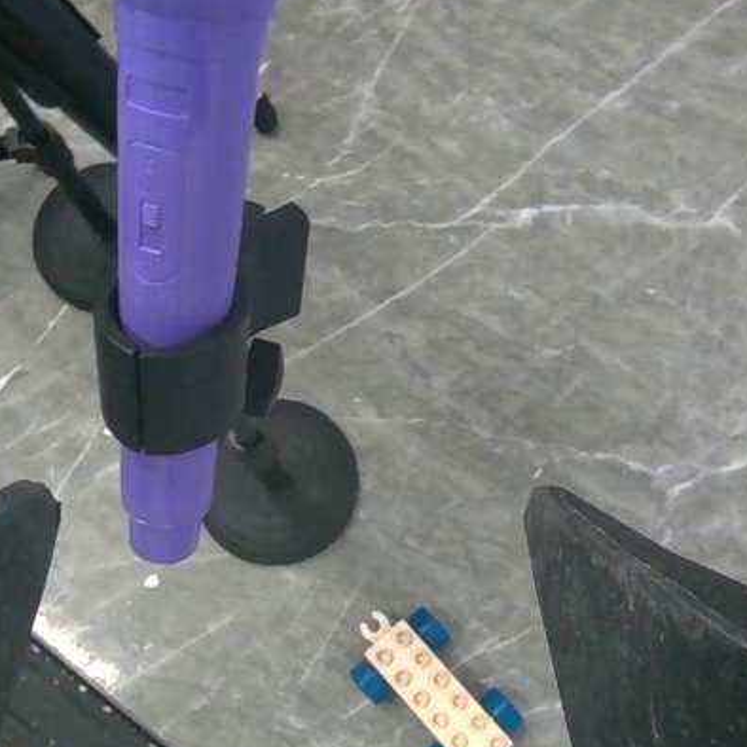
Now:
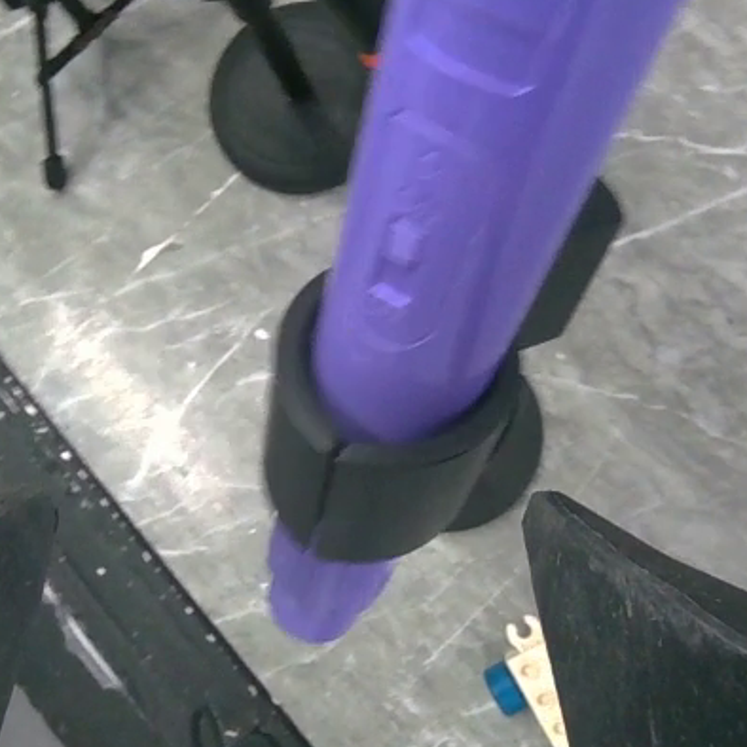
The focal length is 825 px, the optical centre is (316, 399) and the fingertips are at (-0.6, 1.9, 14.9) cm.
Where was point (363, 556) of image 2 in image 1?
[178, 446]
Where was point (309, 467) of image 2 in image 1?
[125, 374]
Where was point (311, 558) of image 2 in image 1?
[147, 469]
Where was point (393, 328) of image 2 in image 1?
[157, 269]
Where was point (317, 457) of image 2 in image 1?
[128, 359]
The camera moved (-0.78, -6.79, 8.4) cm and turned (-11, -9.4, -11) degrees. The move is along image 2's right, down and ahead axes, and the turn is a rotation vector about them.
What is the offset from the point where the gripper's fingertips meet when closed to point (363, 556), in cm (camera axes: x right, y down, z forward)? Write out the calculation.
In image 1: (178, 446)
Lens distortion: small
Without the rotation = (178, 446) rotated by (11, 9.4, 11) degrees = (322, 274)
Shift in y = 274 − 556 = -282 px
Pixels from centre = 274 − 399 = -125 px
Depth = (focal length × move down − pixels from centre × move ahead) / shift = (825 × (-6.79) − (-125) × 8.4) / (-282) = (-5601.75 − (-1050)) / (-282) = -4551.75 / (-282) = 16.1 cm
Right of the camera = (x − centre x) × depth / focal length = (363 − 316) × 16.1 / 825 = 0.9 cm
Down from the camera = (y − centre y) × depth / focal length = (556 − 399) × 16.1 / 825 = 3.1 cm
From the fingertips = (right, down, depth) − fingertips = (0.9, 3.1, 16.1) − (-0.6, 1.9, 14.9) = (1.5, 1.2, 1.2) cm
Would closing now pinch that exact spot? maybe
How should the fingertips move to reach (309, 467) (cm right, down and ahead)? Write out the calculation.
In image 1: (125, 374)
Lens distortion: small
Without the rotation = (125, 374) rotated by (11, 9.4, 11) degrees = (283, 192)
Shift in y = 192 − 467 = -275 px
Pixels from centre = 192 − 399 = -207 px
Depth = (focal length × move down − pixels from centre × move ahead) / shift = (825 × (-6.79) − (-207) × 8.4) / (-275) = (-5601.75 − (-1738.8)) / (-275) = -3862.95 / (-275) = 14.0 cm
Right of the camera = (x − centre x) × depth / focal length = (309 − 316) × 14.0 / 825 = -0.1 cm
Down from the camera = (y − centre y) × depth / focal length = (467 − 399) × 14.0 / 825 = 1.2 cm
From the fingertips = (right, down, depth) − fingertips = (-0.1, 1.2, 14.0) − (-0.6, 1.9, 14.9) = (0.5, -0.7, -0.9) cm
Would closing now pinch that exact spot? maybe
